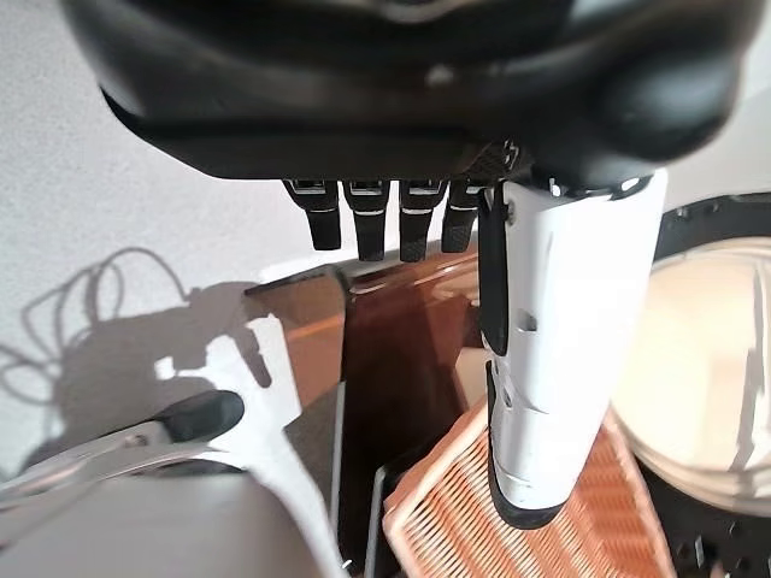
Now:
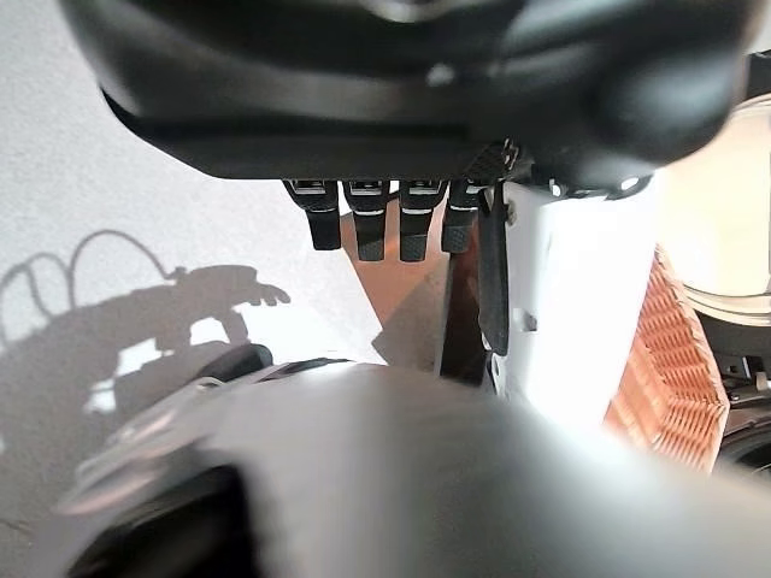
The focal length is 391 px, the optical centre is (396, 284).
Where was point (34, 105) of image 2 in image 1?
[45, 120]
